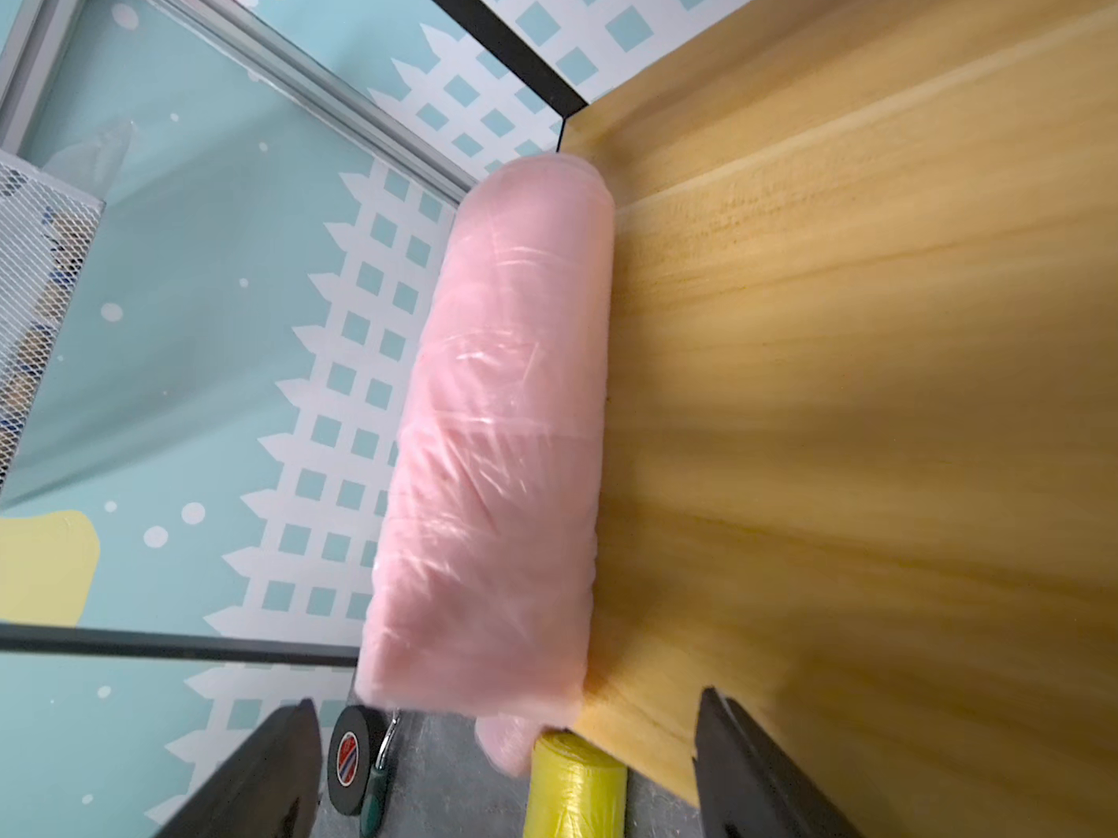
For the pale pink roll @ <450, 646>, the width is 0.05 metres.
